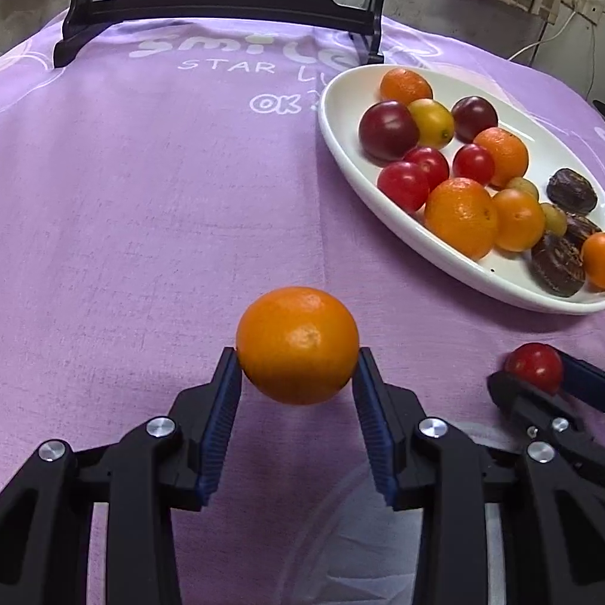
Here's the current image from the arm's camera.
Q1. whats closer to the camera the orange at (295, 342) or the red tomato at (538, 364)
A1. The orange.

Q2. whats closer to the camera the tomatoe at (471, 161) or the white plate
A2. The tomatoe.

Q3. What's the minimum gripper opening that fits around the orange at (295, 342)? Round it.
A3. 4 cm.

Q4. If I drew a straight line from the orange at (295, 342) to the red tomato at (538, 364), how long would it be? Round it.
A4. 12 cm.

